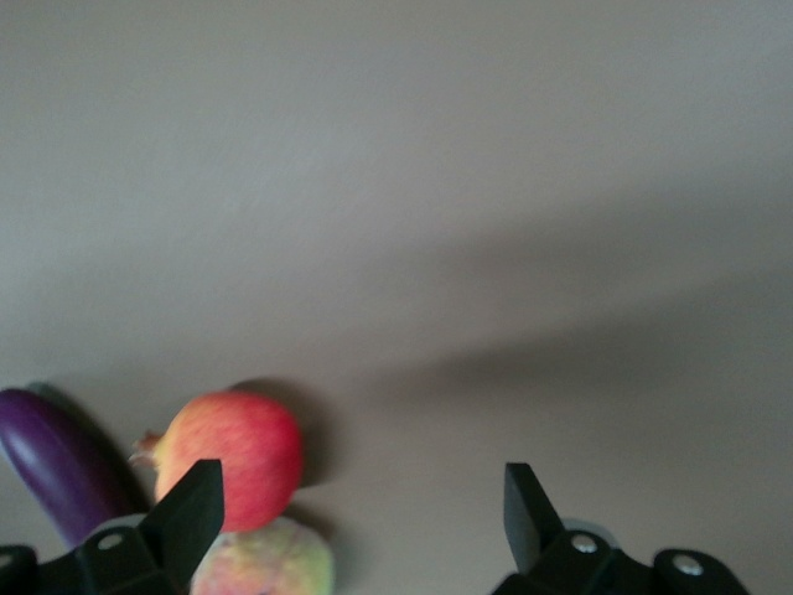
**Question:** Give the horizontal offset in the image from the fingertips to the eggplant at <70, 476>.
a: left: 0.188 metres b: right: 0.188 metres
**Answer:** a

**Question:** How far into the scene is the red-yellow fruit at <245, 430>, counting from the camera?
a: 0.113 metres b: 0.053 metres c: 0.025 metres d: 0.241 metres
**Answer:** d

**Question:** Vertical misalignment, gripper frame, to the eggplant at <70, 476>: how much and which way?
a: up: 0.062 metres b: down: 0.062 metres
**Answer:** b

